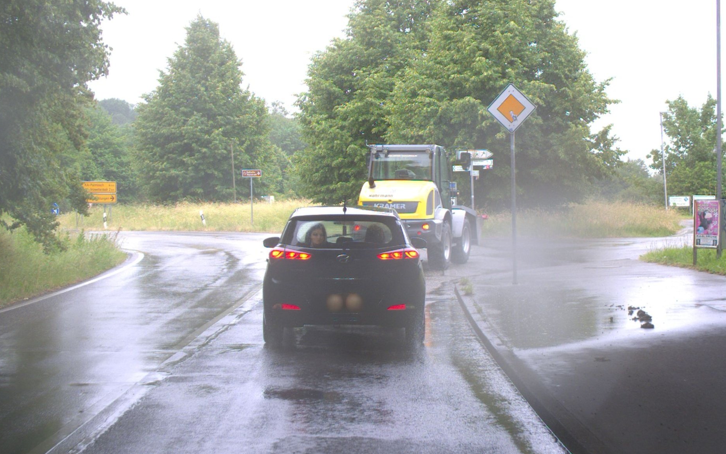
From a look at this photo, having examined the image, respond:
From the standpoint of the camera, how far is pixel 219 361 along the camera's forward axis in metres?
12.9

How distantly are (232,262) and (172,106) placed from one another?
65356 millimetres

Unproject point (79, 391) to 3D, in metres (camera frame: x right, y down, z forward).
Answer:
(-2.20, 1.27, 10.43)

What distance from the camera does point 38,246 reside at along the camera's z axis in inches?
1213

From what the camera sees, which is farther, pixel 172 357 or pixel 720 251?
pixel 720 251

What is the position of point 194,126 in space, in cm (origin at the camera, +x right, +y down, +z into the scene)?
(-950, -560, 7560)

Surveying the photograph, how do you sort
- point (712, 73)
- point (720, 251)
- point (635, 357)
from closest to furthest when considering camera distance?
1. point (635, 357)
2. point (712, 73)
3. point (720, 251)

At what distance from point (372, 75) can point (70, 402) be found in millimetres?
50152

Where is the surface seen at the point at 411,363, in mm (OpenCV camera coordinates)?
(480, 1345, 13314)

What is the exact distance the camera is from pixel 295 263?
13507 mm

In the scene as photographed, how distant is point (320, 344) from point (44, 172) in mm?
10209

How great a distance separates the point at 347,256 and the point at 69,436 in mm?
5193

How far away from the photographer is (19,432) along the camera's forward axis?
28.7 ft

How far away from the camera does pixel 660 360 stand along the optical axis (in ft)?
38.7

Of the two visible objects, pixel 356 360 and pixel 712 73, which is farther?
pixel 712 73

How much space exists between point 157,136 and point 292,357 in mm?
65569

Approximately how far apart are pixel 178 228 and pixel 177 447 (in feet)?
182

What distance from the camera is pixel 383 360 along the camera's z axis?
43.8 feet

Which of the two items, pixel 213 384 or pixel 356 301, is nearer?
pixel 213 384

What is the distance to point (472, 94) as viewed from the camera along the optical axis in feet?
172

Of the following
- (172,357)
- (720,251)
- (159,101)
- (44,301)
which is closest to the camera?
(172,357)

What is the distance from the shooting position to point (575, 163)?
5196cm

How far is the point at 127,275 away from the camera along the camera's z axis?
25.0 m
